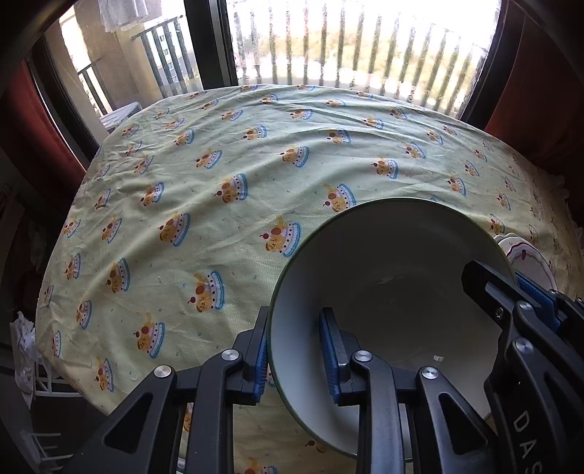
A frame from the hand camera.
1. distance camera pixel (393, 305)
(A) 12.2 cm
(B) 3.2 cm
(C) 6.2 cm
(A) 12.2 cm
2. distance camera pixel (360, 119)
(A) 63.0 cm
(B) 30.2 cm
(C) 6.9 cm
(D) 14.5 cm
(B) 30.2 cm
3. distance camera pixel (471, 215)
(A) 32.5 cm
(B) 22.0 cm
(B) 22.0 cm
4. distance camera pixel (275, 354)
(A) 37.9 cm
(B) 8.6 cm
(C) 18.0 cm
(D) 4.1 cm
(B) 8.6 cm
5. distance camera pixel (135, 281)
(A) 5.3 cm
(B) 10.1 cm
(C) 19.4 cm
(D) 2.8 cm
(C) 19.4 cm
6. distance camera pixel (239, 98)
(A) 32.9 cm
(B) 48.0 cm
(A) 32.9 cm
